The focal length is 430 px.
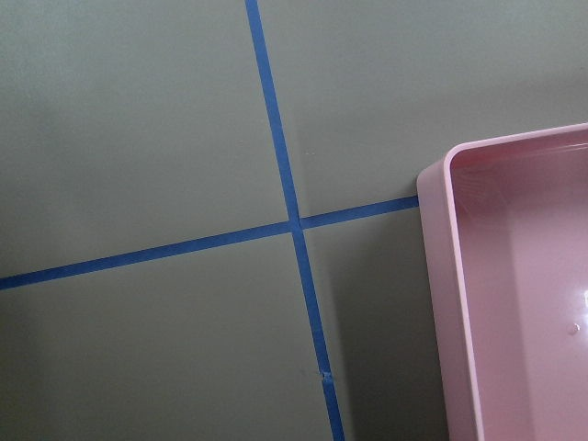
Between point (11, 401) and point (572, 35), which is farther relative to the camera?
point (11, 401)

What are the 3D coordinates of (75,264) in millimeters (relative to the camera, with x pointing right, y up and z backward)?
(-190, -36, -371)

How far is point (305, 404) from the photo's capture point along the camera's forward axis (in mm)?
373

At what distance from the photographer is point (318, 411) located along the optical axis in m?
0.37

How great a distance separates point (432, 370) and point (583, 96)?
26.3 centimetres

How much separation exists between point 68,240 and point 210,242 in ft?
0.41

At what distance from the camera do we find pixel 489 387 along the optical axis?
1.189ft

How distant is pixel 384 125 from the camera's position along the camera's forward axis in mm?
358

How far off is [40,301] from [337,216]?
0.27 m

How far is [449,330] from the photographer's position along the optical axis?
312mm

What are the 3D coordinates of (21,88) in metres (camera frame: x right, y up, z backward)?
(-0.233, 0.115, -0.363)

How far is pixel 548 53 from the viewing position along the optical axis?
0.35 m

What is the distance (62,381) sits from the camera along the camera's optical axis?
1.238 ft

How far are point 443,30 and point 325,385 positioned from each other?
31.6 centimetres

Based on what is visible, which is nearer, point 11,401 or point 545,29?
point 545,29

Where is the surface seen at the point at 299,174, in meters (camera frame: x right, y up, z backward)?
(0.004, 0.042, -0.362)

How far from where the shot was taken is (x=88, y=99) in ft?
1.19

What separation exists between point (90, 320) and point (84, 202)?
103mm

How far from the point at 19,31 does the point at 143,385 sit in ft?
1.06

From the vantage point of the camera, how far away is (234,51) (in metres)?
0.36
